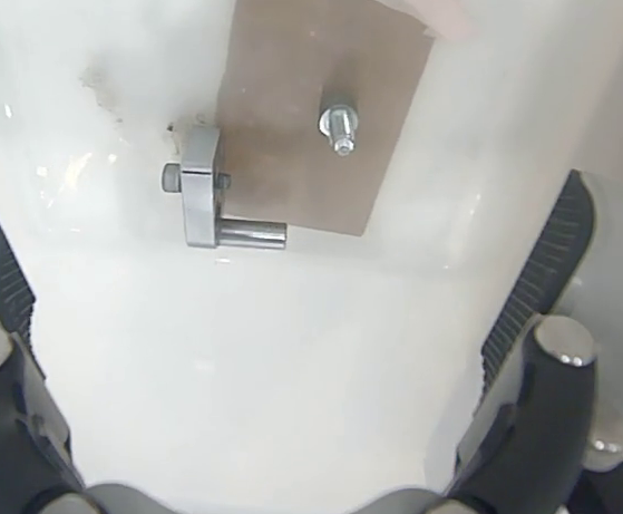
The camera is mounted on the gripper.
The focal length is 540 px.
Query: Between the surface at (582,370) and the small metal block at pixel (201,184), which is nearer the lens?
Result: the surface at (582,370)
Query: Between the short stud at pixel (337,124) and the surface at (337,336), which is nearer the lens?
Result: the short stud at pixel (337,124)
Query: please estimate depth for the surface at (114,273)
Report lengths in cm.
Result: 22.3 centimeters
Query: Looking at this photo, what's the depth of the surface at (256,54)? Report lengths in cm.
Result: 15.8 centimeters
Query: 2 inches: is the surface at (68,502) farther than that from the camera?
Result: yes
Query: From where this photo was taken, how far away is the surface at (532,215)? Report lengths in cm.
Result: 20.4 centimeters
